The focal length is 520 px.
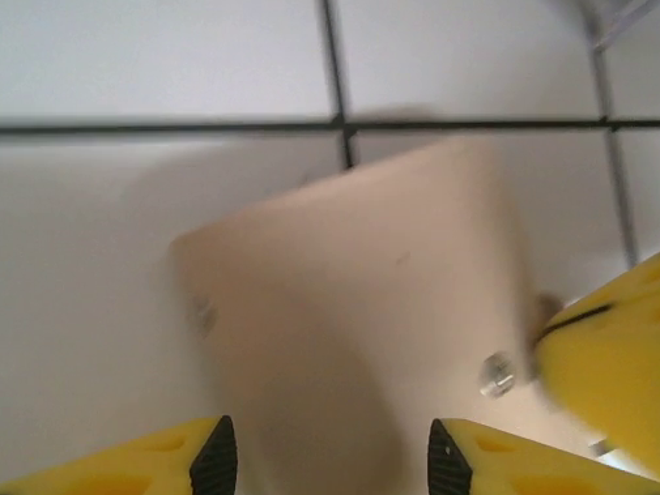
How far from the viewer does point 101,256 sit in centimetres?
10.5

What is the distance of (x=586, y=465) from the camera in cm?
7.0

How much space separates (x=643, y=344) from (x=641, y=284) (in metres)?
0.026

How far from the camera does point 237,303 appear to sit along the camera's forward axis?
0.102 meters

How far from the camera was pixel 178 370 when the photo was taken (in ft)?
0.356

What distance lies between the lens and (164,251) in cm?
11.0

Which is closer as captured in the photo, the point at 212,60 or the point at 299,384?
the point at 299,384

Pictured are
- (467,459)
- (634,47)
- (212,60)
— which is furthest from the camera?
(634,47)

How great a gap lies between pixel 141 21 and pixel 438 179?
7.5 centimetres

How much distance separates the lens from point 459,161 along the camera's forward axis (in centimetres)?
12.2

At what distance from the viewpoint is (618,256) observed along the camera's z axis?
16.8 cm

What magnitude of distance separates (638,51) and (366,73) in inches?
4.47

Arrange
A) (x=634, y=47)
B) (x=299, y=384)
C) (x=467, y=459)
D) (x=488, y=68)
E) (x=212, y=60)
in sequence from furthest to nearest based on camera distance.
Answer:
(x=634, y=47), (x=488, y=68), (x=212, y=60), (x=299, y=384), (x=467, y=459)

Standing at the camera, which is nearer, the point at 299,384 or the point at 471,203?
the point at 299,384

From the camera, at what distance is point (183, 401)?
0.108 meters

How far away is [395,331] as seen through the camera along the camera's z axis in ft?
0.350

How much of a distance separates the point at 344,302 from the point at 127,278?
45 millimetres

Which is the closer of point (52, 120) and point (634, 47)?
point (52, 120)

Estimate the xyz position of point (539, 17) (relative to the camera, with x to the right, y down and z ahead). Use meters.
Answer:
(0.066, -0.073, 0.165)

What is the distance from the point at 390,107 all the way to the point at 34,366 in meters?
0.102

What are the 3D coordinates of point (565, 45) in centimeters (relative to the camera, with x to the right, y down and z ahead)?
(7.7, -6.6, 16.9)

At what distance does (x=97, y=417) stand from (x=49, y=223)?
0.040 meters

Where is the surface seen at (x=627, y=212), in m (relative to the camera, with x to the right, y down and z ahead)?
(0.099, -0.012, 0.172)
